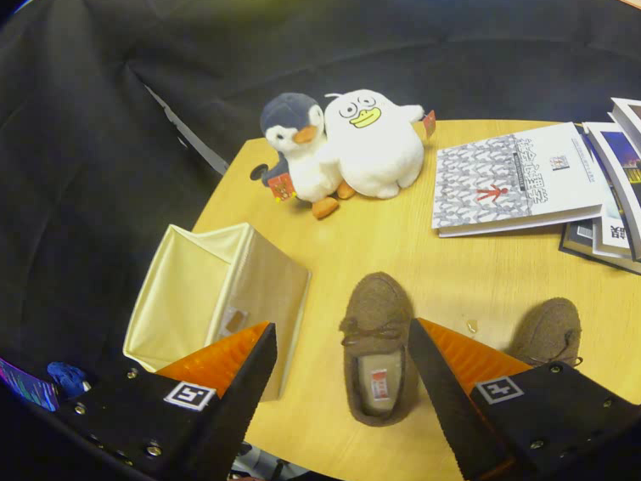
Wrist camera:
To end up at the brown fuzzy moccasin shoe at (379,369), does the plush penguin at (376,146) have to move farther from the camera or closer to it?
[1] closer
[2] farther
[1] closer
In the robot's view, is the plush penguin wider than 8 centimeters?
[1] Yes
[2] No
[1] Yes
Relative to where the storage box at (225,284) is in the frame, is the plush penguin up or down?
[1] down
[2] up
[2] up
